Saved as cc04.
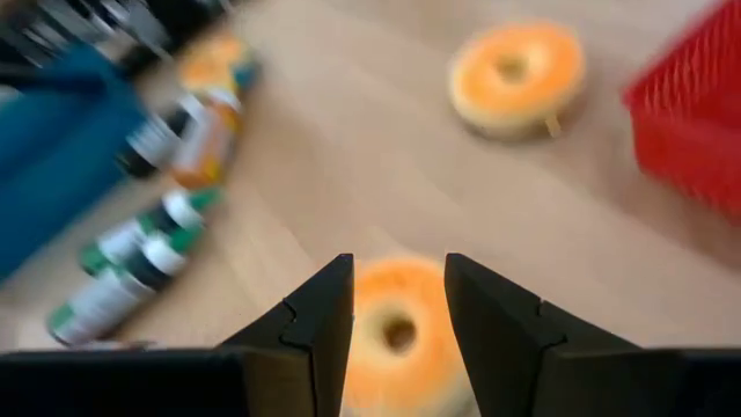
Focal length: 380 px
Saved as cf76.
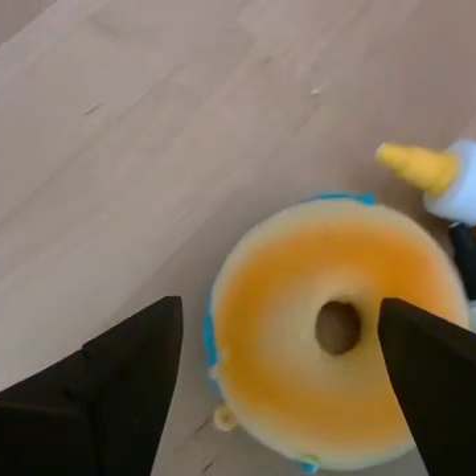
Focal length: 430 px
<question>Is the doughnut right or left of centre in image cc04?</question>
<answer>right</answer>
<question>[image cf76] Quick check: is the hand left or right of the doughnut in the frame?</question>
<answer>left</answer>
